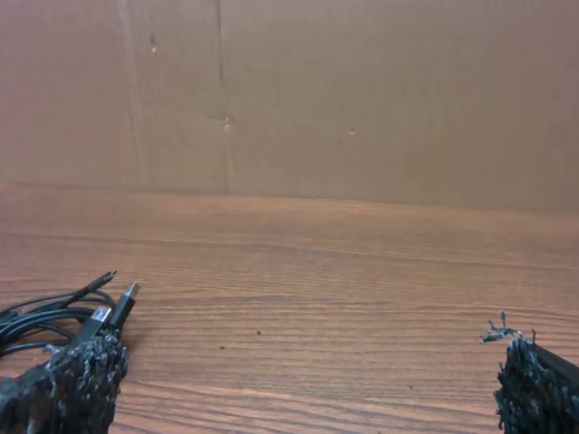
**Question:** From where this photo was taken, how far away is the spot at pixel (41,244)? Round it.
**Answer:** 51 cm.

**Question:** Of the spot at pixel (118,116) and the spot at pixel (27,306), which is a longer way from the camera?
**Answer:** The spot at pixel (118,116).

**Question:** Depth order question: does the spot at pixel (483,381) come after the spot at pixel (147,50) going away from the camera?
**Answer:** No.

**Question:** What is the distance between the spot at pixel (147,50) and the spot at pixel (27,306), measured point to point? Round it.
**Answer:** 37 cm.

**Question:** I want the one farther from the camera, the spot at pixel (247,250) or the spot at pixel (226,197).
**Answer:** The spot at pixel (226,197).

